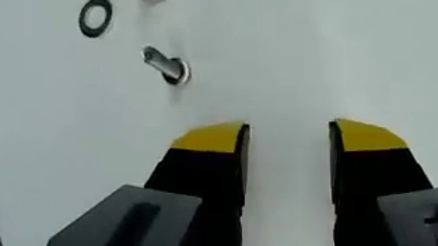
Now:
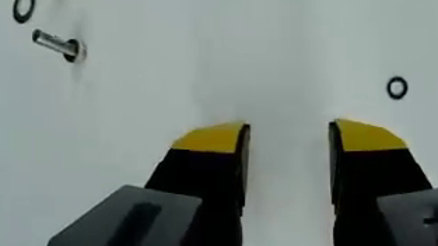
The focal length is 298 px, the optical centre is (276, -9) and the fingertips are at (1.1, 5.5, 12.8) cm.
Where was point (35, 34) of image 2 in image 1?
[148, 53]
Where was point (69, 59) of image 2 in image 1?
[169, 80]
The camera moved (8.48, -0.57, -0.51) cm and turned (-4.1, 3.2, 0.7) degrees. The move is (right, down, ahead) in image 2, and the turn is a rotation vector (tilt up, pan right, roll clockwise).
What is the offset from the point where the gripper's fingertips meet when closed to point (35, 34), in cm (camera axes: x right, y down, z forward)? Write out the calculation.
Match in image 1: (148, 53)
Lens distortion: too large to triangulate
Estimated depth: about 15.2 cm
Right of the camera: about -16.5 cm
Down from the camera: about 2.9 cm
Offset = (right, down, depth) - fingertips = (-16.5, 2.9, 15.2) - (1.1, 5.5, 12.8) = (-17.6, -2.6, 2.4) cm
If I closed now, would that point be between the fingertips? no
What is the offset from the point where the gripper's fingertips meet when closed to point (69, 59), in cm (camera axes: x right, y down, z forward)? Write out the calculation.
Match in image 1: (169, 80)
Lens distortion: too large to triangulate
Estimated depth: about 19.5 cm
Right of the camera: about -17.0 cm
Down from the camera: about 5.5 cm
Offset = (right, down, depth) - fingertips = (-17.0, 5.5, 19.5) - (1.1, 5.5, 12.8) = (-18.1, 0.0, 6.7) cm
If I closed now, would that point be between the fingertips? no
